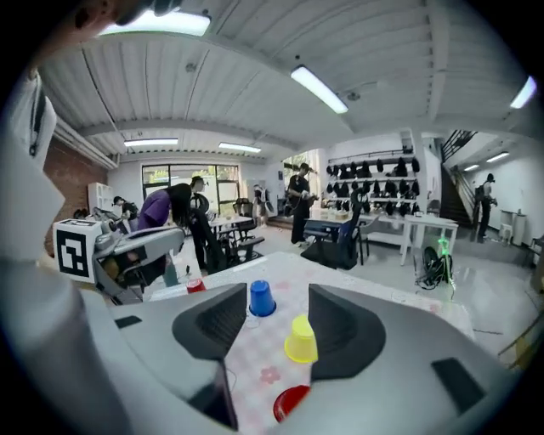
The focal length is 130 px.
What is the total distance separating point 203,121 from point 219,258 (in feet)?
9.581

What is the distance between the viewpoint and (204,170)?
4.177 m

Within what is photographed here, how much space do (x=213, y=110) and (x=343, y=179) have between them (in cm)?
308.6

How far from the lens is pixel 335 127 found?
2665 millimetres

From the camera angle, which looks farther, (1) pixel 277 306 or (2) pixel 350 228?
(2) pixel 350 228

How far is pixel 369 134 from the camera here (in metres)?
2.368

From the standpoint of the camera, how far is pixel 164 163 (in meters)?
3.229

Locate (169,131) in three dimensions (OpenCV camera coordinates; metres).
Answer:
(-2.444, -2.101, 2.115)

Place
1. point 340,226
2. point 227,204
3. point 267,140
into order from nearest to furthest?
point 340,226, point 267,140, point 227,204

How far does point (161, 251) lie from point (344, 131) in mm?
4100

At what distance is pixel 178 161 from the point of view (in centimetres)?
348.8

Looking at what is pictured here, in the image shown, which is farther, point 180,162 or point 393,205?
point 180,162

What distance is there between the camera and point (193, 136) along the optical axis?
2658 millimetres

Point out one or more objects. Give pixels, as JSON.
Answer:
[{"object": "yellow cup", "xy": [300, 340]}]

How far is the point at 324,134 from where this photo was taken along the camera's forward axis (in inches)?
122.01

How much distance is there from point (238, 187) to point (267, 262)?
4.871 meters

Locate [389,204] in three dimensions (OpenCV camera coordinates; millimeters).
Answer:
(2215, -334, 1983)

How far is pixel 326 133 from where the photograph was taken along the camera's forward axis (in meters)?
3.041
